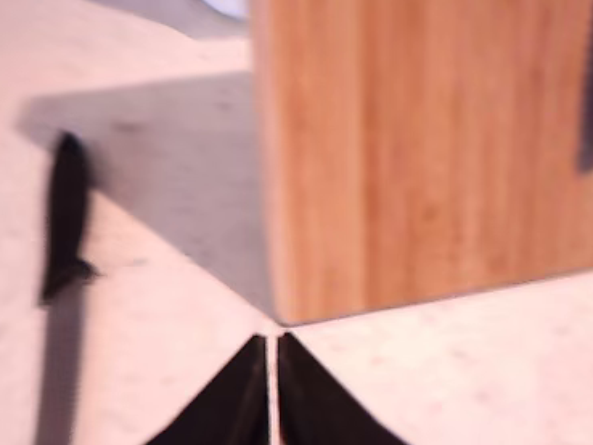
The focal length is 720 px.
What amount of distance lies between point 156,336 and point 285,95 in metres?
0.131

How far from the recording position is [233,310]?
0.333 meters

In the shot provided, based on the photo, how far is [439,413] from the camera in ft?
0.997

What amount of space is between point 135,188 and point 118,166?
2.1 cm

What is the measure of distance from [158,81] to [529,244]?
0.243 meters

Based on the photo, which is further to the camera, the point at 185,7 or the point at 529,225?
the point at 185,7

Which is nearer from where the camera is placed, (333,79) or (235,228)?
(333,79)

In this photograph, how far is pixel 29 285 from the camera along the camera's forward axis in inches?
13.22

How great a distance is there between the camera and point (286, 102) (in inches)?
9.95

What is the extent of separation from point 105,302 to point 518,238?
191mm

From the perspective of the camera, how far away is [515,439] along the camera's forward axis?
0.977ft

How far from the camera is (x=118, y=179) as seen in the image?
0.388m

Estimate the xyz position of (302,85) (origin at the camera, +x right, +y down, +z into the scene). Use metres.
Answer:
(0.002, -0.048, 0.251)

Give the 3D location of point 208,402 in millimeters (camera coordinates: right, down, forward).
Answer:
(-13, 26, 103)

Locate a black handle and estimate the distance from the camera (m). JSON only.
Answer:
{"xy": [65, 220], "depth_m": 0.356}

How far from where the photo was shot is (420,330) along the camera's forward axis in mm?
333

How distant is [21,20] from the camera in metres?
0.491
